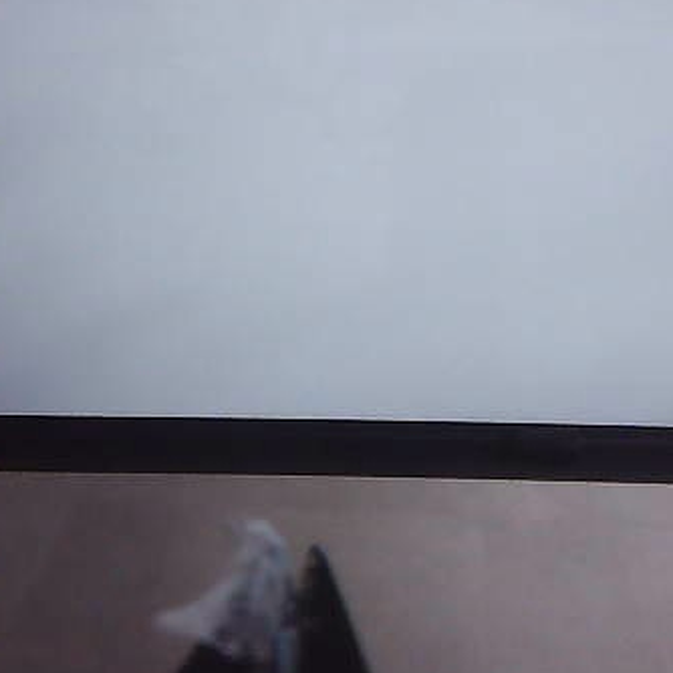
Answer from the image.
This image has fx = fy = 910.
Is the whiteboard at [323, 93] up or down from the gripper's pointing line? down
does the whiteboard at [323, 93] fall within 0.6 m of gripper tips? yes
